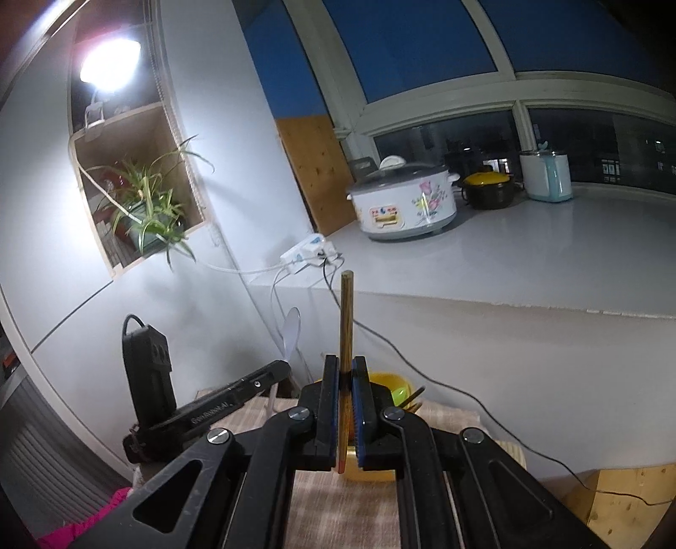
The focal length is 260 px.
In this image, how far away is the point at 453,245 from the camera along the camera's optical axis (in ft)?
1.589

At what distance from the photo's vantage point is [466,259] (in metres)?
0.419

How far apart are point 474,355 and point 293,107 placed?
961 mm

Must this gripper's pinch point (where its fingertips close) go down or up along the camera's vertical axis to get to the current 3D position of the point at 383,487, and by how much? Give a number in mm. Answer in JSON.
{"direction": "down", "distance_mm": 241}

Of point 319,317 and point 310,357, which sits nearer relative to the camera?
point 319,317

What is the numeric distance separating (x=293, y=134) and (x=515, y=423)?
0.988 metres

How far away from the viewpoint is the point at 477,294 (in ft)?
1.048

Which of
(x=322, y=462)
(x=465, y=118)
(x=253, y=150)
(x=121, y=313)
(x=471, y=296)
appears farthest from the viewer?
(x=465, y=118)

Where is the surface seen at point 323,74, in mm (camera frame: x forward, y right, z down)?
(854, -76, -974)

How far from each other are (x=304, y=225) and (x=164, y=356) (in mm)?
692

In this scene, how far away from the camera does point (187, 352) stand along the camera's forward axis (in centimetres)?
57.4

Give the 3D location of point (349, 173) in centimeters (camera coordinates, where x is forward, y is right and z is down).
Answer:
(95.0, 3.6, -47.1)

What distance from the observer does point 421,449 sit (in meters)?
0.058

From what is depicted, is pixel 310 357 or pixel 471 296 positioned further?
pixel 310 357

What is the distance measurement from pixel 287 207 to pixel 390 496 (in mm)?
781

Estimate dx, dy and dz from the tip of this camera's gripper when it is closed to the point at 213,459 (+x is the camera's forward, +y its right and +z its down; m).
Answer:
(-0.079, -0.033, 0.006)

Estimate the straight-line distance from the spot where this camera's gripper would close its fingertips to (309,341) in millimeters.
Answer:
531

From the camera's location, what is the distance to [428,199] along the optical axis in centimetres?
51.7

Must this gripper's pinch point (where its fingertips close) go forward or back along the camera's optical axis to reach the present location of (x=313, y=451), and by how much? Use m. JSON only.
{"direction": "back", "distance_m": 0.066}

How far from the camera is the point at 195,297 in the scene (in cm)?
58.6

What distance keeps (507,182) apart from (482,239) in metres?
0.282

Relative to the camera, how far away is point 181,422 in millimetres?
151

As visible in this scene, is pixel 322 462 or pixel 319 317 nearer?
pixel 322 462

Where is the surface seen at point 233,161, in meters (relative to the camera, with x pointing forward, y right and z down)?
(0.611, -0.297, -0.364)

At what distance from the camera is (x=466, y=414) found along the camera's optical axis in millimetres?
368

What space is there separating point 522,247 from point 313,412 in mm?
475

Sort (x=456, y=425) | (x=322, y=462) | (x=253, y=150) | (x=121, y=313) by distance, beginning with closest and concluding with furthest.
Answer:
(x=322, y=462) < (x=456, y=425) < (x=121, y=313) < (x=253, y=150)
